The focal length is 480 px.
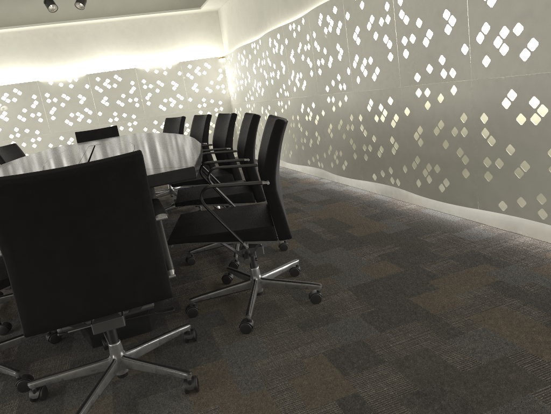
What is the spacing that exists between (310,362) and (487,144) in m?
1.43

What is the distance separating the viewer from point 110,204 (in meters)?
1.30

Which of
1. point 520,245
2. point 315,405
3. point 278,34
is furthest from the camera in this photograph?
point 278,34

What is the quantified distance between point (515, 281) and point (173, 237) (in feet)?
4.36

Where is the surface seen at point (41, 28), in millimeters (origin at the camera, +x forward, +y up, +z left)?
(5873, 2196, 2884)

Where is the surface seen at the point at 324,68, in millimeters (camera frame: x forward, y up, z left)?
(3763, 1093, -388)

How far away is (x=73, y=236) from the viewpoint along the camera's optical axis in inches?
50.9

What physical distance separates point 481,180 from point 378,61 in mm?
1062

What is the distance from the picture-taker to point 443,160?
103 inches

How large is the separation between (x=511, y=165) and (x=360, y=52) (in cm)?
140

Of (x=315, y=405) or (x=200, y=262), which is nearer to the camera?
(x=315, y=405)

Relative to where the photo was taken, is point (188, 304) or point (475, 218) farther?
point (475, 218)

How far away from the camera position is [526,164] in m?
2.20

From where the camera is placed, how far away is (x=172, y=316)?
6.64ft

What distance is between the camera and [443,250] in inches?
89.3

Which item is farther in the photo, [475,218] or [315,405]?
[475,218]

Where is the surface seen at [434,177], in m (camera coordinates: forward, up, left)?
(2.72, 0.17, -0.91)

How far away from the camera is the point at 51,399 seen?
61.2 inches

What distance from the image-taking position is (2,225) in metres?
1.24

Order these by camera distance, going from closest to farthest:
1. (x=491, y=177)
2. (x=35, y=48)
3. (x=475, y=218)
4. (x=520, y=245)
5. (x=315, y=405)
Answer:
(x=315, y=405)
(x=520, y=245)
(x=491, y=177)
(x=475, y=218)
(x=35, y=48)

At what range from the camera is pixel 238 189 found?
2.53m

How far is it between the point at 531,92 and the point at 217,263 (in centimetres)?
170

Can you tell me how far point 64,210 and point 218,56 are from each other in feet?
19.2
